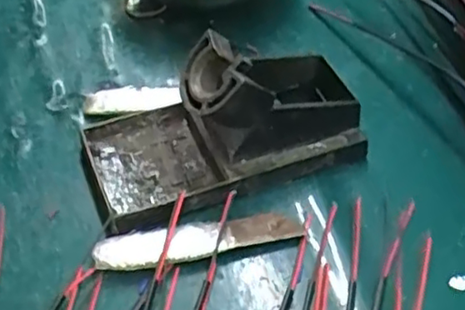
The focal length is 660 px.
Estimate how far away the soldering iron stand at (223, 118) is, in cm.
35.3
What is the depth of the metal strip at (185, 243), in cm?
33.1
